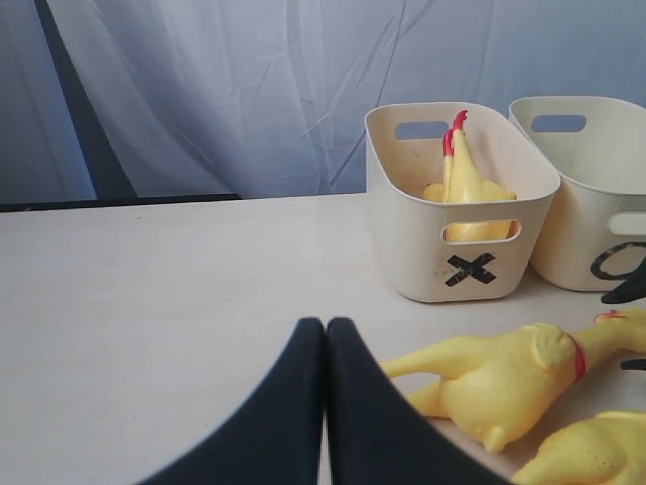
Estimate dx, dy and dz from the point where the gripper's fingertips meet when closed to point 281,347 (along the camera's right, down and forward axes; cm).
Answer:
(-4.3, 9.8, 39.2)

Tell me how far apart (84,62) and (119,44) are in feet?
0.272

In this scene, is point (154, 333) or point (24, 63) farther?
point (24, 63)

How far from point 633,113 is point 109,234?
2.365 feet

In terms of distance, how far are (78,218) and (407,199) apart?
47.3 centimetres

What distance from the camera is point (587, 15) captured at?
76.4 cm

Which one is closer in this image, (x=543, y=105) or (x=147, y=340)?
(x=147, y=340)

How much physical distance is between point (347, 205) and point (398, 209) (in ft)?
0.739

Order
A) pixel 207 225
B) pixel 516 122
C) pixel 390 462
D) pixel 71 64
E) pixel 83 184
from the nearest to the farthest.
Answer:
pixel 390 462, pixel 516 122, pixel 207 225, pixel 71 64, pixel 83 184

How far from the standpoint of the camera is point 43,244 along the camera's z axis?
0.650 meters

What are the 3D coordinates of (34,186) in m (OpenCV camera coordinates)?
(-0.632, -0.075, 1.107)

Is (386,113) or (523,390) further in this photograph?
(386,113)

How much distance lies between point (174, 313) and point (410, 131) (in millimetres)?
438

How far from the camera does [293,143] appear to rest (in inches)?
34.33

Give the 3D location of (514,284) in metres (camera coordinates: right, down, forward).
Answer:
(0.216, 0.072, 0.560)

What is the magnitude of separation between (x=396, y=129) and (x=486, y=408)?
0.477 meters

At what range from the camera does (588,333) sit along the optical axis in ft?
1.469

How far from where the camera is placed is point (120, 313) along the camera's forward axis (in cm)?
55.0

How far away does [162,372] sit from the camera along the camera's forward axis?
0.486 metres

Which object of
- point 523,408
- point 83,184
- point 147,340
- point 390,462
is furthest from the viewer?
point 83,184

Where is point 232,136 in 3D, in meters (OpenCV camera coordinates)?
(-0.156, -0.146, 0.874)

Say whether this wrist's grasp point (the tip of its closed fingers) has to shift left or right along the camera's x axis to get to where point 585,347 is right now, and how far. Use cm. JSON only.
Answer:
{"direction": "right", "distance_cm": 22.5}

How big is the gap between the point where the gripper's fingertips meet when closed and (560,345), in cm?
35.3

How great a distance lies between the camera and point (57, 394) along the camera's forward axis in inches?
18.31

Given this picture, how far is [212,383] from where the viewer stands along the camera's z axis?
0.475 meters

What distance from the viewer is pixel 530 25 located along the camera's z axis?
2.510 ft

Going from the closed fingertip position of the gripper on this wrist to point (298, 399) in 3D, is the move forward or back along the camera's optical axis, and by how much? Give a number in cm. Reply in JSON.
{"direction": "back", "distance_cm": 3.9}
